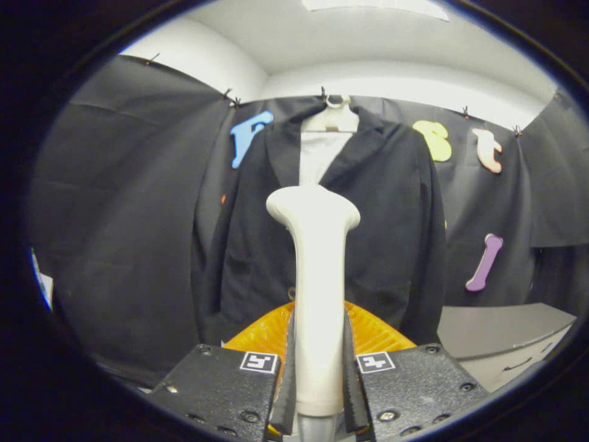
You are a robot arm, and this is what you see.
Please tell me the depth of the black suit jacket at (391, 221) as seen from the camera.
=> 29.6 centimeters
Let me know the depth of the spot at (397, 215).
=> 29.6 centimeters
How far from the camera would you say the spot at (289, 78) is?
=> 132.6 centimeters
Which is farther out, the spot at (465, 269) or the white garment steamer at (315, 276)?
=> the spot at (465, 269)
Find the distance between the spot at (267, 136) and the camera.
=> 39.5 centimeters
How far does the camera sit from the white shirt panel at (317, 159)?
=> 36.6 centimeters
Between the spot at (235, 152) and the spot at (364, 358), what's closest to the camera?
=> the spot at (364, 358)
